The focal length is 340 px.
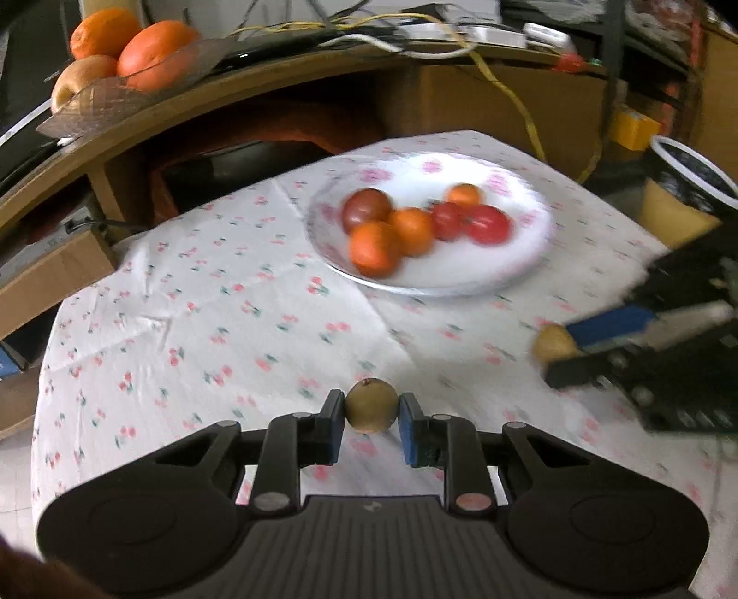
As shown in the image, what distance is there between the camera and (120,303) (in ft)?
0.825

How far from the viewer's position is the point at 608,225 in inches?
10.21

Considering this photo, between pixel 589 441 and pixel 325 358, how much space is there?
0.526 ft

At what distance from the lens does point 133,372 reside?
0.202 metres

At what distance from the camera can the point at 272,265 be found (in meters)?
0.262

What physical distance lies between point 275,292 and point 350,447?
0.421 ft

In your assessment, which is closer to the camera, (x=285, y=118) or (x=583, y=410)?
(x=583, y=410)

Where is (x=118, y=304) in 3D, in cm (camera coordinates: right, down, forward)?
(-22.9, -1.3, 25.1)

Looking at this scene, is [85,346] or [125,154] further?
[125,154]

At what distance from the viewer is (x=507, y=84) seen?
15.34 inches

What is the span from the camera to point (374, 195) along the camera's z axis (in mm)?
234

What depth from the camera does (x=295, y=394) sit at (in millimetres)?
189

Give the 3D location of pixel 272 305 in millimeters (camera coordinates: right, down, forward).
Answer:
(-69, -10, 235)

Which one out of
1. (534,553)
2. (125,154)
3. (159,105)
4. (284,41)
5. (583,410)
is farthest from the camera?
(284,41)

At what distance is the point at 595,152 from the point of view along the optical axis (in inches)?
21.78

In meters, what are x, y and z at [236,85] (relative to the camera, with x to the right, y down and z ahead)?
(-0.131, -0.229, 0.260)

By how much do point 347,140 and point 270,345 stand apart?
13.67 inches

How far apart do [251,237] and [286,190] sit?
79 millimetres

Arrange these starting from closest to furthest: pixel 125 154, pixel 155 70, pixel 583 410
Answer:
pixel 583 410
pixel 155 70
pixel 125 154

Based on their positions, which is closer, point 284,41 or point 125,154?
point 125,154

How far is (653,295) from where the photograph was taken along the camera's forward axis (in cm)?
13.0

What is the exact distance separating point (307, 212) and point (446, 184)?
131mm

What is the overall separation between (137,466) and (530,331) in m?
0.209
